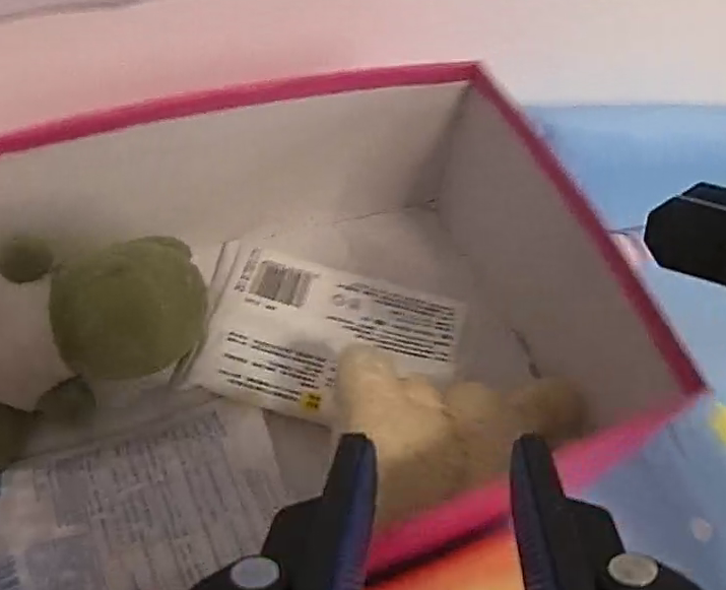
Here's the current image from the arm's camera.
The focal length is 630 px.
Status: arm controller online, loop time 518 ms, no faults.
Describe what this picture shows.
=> A black gripper is over an open box with a pink rim that holds a green plush object, a tan plush object and white packets with printed text.
Which of point column 84, row 51 and point column 627, row 91 is the camera farther from? Reply in plain English.
=> Of point column 84, row 51 and point column 627, row 91, the more remote from the camera is point column 627, row 91.
What's the range from the camera to the point at pixel column 459, row 417? Reply in plain English.
=> Relative to the camera, the point at pixel column 459, row 417 sits at a depth of 22.3 centimeters.
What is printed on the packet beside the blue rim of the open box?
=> The rim is pink, not blue; the packet has a barcode and text.
The pink box at pixel column 647, row 311 is how far from the camera? Reply in plain English.
=> The estimated depth of the pink box at pixel column 647, row 311 from the camera is 20.2 centimeters.
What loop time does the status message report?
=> 518 ms
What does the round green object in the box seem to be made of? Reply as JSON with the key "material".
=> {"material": "plush fabric"}
At what distance from the camera does the green plush at pixel column 63, row 321 appear? Reply in plain English.
=> Looking through the camera, the green plush at pixel column 63, row 321 is about 21.6 centimeters away.
